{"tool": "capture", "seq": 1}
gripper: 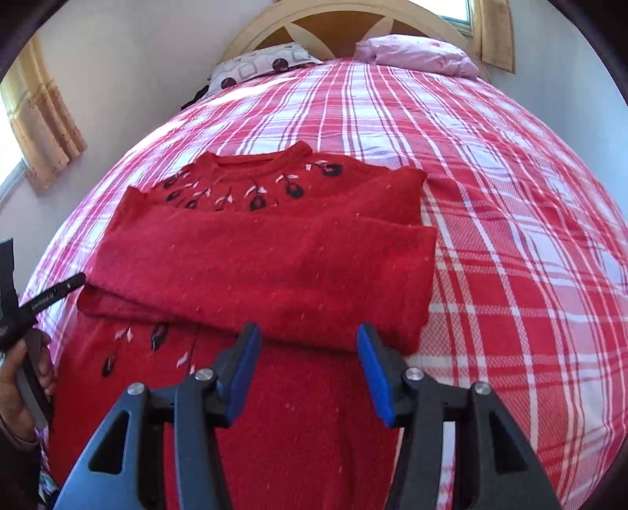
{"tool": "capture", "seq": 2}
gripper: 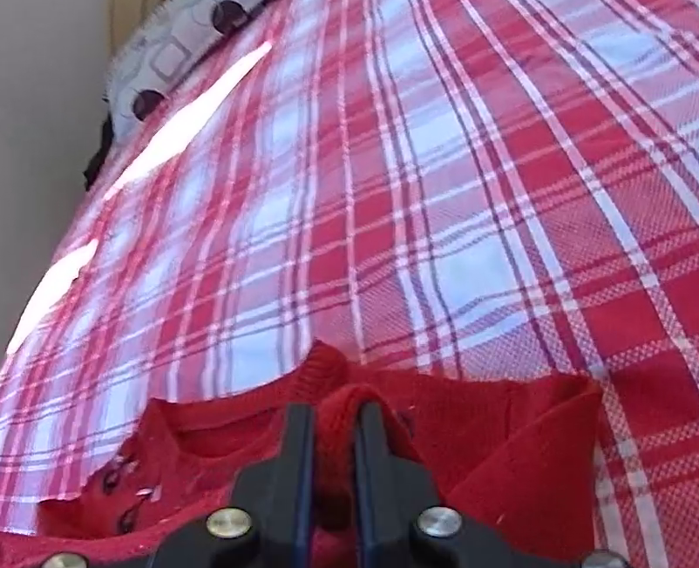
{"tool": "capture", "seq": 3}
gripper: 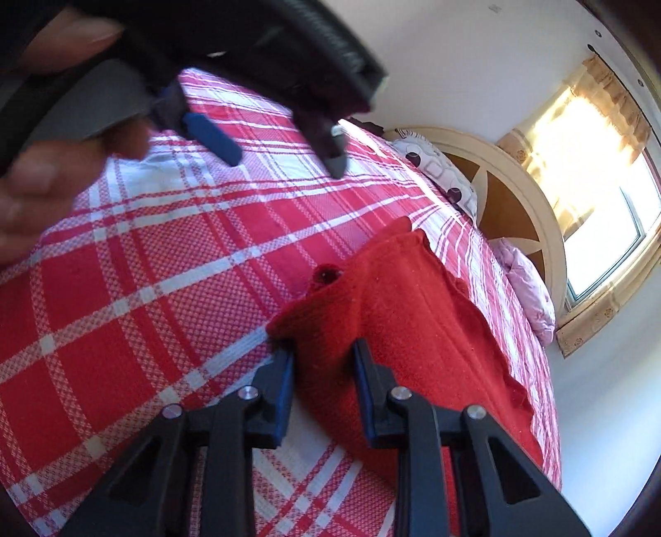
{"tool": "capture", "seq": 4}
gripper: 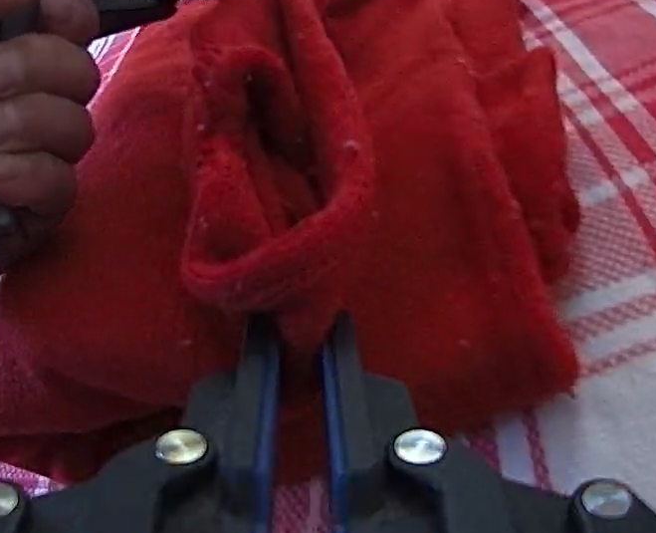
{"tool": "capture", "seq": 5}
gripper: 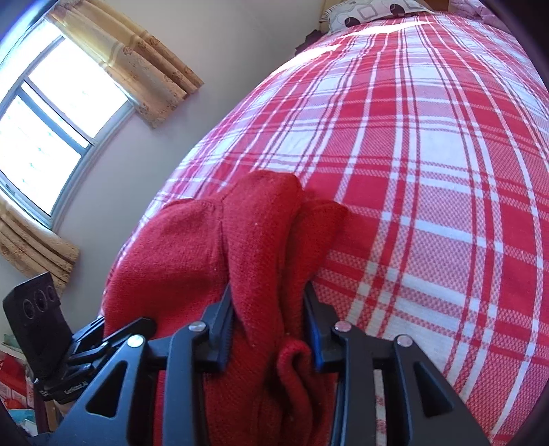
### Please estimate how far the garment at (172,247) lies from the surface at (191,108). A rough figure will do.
129 cm

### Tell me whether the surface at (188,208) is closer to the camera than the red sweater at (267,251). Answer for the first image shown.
no

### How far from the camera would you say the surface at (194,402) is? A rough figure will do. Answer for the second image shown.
36 cm

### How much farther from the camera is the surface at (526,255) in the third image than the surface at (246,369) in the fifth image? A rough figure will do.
116 cm

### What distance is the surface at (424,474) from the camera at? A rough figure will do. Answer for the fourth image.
8 cm

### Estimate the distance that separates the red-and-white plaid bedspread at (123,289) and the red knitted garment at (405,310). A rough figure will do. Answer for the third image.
15 cm

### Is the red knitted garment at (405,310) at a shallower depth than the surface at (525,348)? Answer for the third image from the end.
yes

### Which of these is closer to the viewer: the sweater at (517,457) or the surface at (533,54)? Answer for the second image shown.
the sweater at (517,457)

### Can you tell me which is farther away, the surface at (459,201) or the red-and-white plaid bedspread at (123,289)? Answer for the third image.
the surface at (459,201)

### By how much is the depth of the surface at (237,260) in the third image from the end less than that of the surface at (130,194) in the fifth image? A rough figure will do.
89 cm

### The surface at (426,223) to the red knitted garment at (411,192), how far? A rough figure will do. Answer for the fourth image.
1 cm

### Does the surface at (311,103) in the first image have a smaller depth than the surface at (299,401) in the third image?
no

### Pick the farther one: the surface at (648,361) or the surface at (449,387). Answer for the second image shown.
the surface at (449,387)

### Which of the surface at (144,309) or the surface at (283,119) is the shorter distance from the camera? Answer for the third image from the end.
the surface at (144,309)

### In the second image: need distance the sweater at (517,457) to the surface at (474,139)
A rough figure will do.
24 cm

